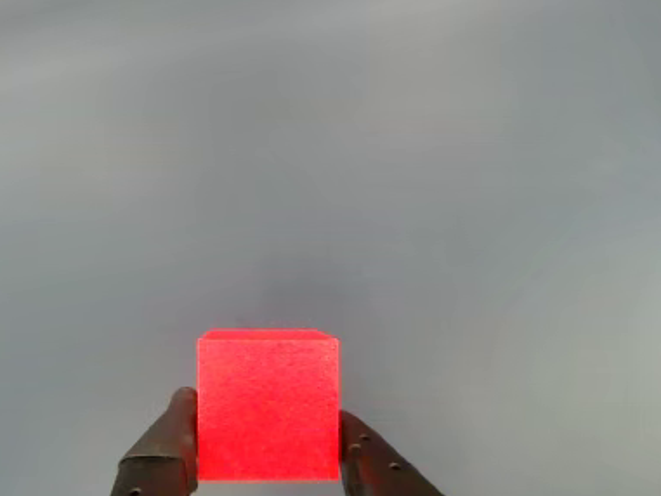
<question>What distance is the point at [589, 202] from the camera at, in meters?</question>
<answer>around 0.187 meters</answer>
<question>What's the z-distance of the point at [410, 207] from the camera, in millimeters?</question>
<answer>around 176 millimeters</answer>
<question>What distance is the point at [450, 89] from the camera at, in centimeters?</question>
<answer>around 18.4 centimeters</answer>
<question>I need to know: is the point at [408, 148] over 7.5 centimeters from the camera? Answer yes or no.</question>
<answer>yes</answer>
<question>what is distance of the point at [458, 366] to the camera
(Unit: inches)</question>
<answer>around 6.7 inches</answer>
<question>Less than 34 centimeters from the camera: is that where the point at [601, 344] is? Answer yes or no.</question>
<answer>yes</answer>
